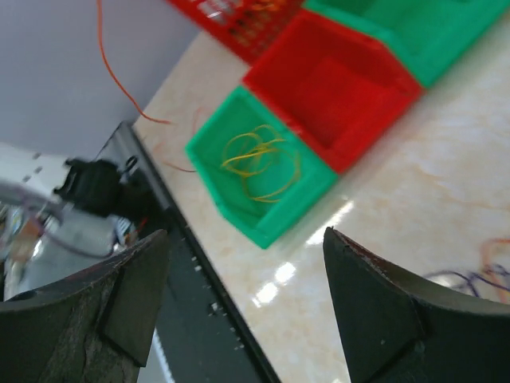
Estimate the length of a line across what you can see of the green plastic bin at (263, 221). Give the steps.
True size ≈ 11.7 cm
Edges: (217, 207), (289, 130)
Size in the image = √((289 - 217)² + (207 - 130)²) = 105 px
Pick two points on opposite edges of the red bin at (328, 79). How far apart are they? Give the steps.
True size ≈ 11.8 cm
Edges: (290, 127), (373, 39)
Size in the image = √((373 - 290)² + (127 - 39)²) = 121 px
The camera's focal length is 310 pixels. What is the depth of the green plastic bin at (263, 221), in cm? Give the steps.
Depth = focal length · true size / size in the image = 310 · 11.7 / 105 = 34.5 cm
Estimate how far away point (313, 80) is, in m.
0.439
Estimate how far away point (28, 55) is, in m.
0.612
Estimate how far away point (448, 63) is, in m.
0.305
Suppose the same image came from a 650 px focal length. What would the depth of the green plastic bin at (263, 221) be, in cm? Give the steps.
Depth = focal length · true size / size in the image = 650 · 11.7 / 105 = 72.4 cm
